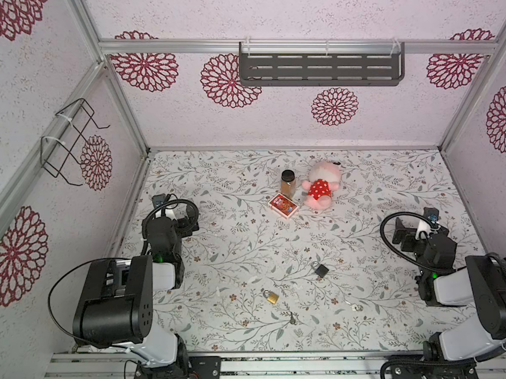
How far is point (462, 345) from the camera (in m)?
0.594
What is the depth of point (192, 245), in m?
0.977
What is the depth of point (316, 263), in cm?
93.0
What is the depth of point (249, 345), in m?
0.799
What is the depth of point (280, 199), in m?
1.062
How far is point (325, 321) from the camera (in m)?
0.835
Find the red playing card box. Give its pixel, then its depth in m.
(281, 203), 1.051 m
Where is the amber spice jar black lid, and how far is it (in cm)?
(287, 182), 102.2 cm
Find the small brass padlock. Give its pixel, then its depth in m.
(272, 297), 0.862 m
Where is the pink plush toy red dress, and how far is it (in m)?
(325, 178), 1.063 m
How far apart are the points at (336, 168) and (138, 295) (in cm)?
76.9
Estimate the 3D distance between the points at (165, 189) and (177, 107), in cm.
29.5
